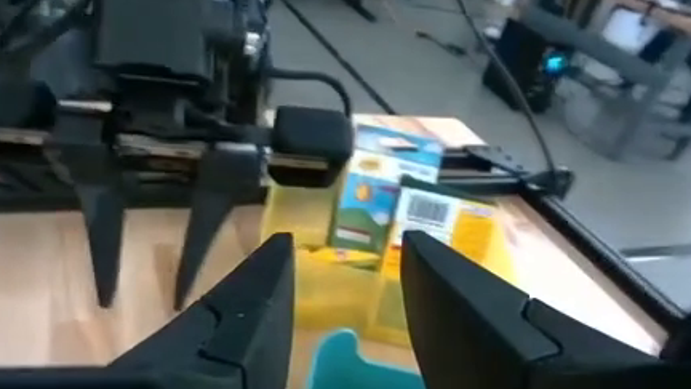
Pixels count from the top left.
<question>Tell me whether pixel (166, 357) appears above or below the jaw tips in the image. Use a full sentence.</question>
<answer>In the image, pixel (166, 357) is below the jaw tips.</answer>
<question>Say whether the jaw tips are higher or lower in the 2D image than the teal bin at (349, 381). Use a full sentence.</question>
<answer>The jaw tips are higher in the 2D image.</answer>
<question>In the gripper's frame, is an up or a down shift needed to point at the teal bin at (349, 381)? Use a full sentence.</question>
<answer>For pointing at the teal bin at (349, 381), the required vertical shift in the end effector's frame is down.</answer>
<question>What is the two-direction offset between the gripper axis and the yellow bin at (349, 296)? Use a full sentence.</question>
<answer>Aligning the claw with the yellow bin at (349, 296) in gripper coordinates takes 0.7 inches to the right and 5.9 inches down.</answer>
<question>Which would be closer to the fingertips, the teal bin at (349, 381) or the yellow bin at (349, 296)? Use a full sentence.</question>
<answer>Of the yellow bin at (349, 296) and the teal bin at (349, 381), the fingertips are closer to the teal bin.</answer>
